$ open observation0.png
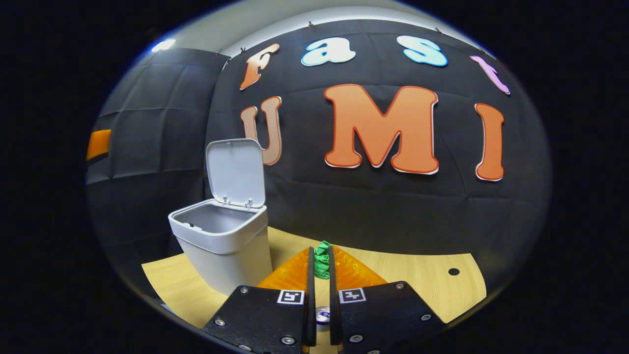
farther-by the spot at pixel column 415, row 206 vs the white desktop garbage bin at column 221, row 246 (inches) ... 8.1
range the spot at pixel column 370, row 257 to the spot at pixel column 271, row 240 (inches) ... 16.6
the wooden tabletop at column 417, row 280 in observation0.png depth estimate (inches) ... 13.0
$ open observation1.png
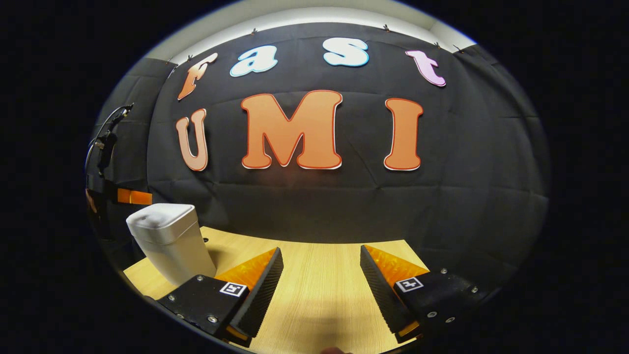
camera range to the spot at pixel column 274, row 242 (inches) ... 25.3
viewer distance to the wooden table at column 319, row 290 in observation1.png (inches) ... 14.5
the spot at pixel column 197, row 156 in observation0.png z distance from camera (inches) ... 27.2
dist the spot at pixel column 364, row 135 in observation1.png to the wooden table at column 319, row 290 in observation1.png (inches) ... 22.6
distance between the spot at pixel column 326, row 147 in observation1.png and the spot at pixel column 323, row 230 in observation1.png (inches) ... 14.4
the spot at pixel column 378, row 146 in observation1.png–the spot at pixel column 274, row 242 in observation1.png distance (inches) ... 24.0
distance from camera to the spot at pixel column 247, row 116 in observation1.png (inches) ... 19.3
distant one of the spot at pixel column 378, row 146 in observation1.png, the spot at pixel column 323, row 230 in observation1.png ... spot at pixel column 323, row 230 in observation1.png
